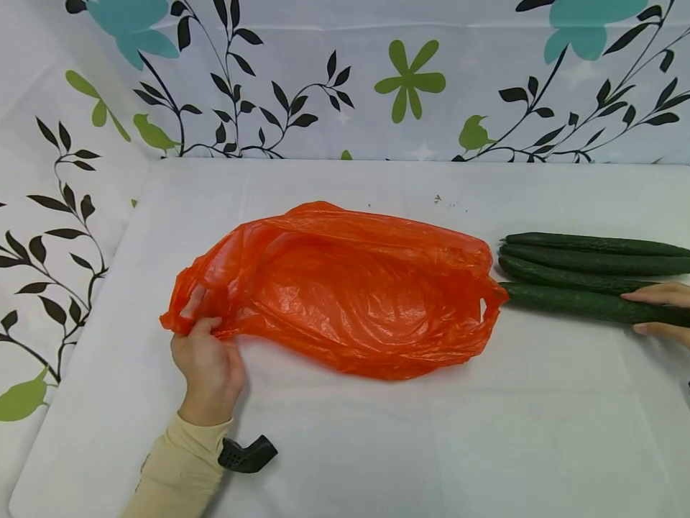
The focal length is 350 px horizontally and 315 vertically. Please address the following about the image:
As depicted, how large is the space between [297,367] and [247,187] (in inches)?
14.36

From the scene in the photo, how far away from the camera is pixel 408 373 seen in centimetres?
42.7

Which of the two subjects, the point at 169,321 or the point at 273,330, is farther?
the point at 273,330

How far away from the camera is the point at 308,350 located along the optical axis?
43.2 cm

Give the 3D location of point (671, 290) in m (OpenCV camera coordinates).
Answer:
(0.409, 0.043, 0.430)

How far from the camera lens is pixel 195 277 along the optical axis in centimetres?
35.2

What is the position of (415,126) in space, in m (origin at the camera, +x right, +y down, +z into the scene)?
(0.117, -0.243, 0.573)

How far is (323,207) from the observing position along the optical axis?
1.644ft

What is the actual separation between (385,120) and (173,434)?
21.56 inches

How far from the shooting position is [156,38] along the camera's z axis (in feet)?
1.509

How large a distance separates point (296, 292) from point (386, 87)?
1.181ft

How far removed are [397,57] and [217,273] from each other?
1.296 ft

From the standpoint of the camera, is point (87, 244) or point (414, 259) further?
point (87, 244)

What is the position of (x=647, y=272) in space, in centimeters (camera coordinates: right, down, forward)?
(43.2, 2.1, 49.2)

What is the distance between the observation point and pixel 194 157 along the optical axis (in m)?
0.665

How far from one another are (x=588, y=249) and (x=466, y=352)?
28.9 centimetres

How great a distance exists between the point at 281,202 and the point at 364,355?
337 millimetres

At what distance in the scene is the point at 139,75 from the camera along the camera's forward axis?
0.500 m

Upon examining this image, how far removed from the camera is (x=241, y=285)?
0.482 m

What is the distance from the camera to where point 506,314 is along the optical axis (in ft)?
1.532

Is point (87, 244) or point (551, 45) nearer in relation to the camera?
point (551, 45)

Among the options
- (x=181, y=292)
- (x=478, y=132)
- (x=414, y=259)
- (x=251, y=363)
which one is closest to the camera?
(x=181, y=292)

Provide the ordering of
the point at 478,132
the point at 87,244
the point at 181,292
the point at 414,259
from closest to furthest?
the point at 181,292, the point at 414,259, the point at 87,244, the point at 478,132
